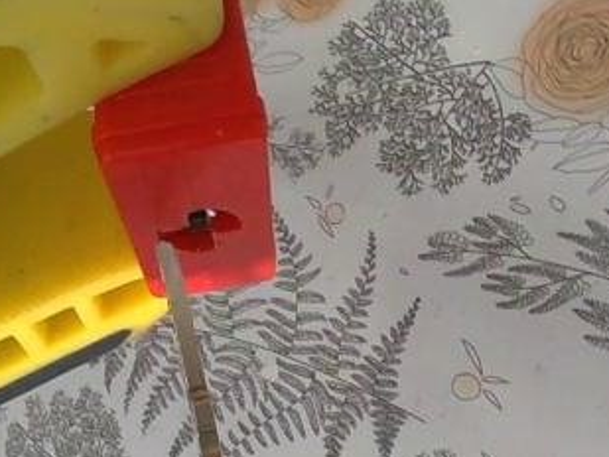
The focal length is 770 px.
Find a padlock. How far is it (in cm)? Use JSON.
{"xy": [186, 152], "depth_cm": 8.9}
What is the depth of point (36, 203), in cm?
12.9
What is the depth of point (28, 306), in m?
0.12
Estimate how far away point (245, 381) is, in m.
0.27
